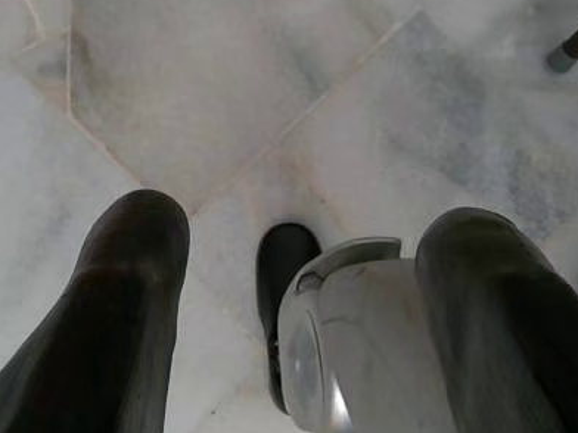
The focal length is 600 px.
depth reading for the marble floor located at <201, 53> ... 618 millimetres
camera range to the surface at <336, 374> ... 236 millimetres
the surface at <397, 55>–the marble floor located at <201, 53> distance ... 203 millimetres
